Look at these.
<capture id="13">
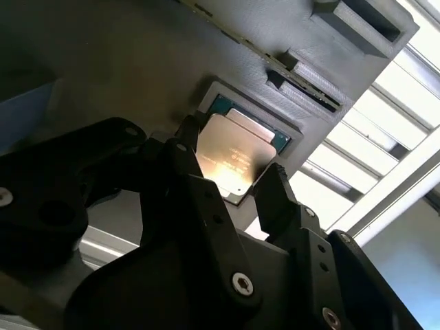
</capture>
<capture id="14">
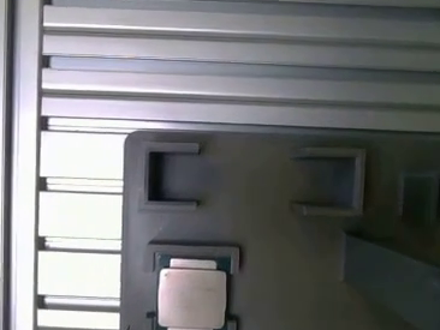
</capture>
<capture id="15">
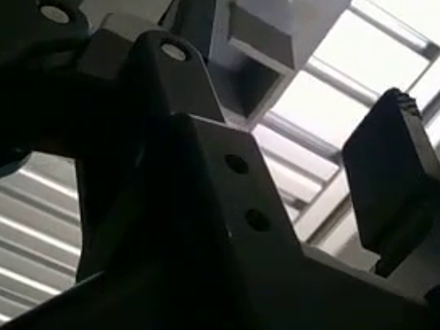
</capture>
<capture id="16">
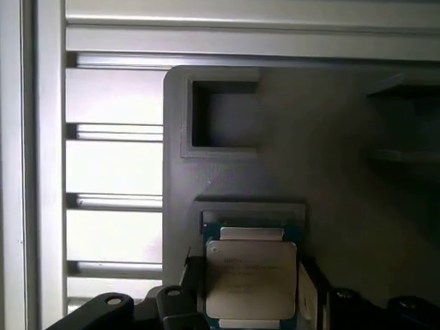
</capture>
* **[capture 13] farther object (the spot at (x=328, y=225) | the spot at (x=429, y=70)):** spot at (x=328, y=225)
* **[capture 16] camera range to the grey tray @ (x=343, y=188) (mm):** 183
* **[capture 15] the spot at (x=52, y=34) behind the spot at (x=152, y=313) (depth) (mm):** 25
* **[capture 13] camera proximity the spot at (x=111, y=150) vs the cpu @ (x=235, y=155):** spot at (x=111, y=150)
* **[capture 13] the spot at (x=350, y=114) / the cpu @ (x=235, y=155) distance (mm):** 74
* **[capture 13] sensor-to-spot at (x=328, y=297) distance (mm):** 72
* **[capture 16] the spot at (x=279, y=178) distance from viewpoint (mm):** 183
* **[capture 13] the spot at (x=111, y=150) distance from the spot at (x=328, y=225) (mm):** 171
